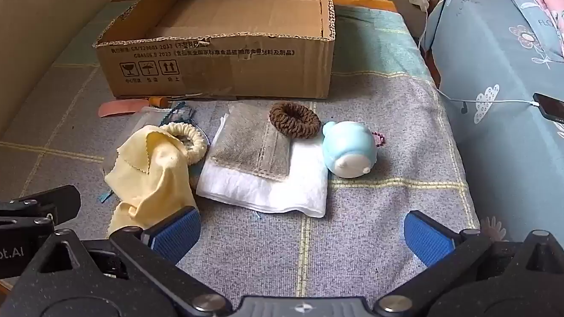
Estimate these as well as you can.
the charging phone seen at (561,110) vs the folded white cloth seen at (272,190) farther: The charging phone
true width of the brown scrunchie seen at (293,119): 48 mm
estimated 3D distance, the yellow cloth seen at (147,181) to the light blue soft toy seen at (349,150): 170 mm
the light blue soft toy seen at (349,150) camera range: 249 mm
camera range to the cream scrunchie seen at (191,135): 260 mm
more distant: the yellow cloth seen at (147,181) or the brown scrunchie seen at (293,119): The brown scrunchie
